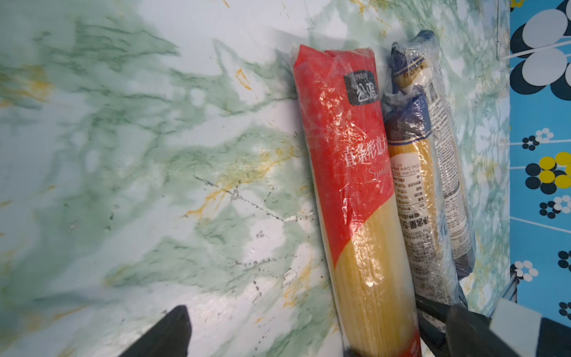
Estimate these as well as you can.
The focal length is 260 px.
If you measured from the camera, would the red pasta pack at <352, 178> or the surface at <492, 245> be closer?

red pasta pack at <352, 178>

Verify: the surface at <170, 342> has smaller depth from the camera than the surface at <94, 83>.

yes

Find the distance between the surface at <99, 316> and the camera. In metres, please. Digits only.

0.121

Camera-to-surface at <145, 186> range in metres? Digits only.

0.128

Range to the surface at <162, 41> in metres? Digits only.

0.129

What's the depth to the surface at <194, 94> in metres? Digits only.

0.138

